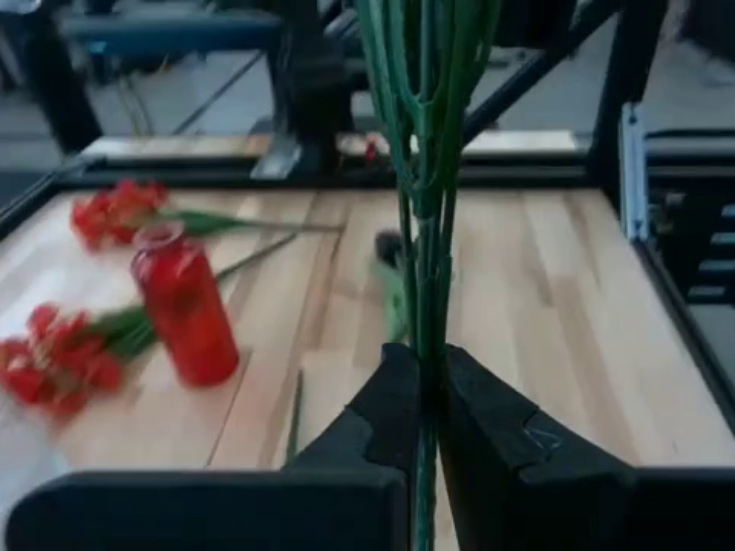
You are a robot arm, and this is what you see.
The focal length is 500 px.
Question: What's the actual width across the red vase near (172, 270) in mm?
Answer: 50 mm

Question: i need the depth for the red vase near (172, 270)
Report lengths in mm.
Answer: 341 mm

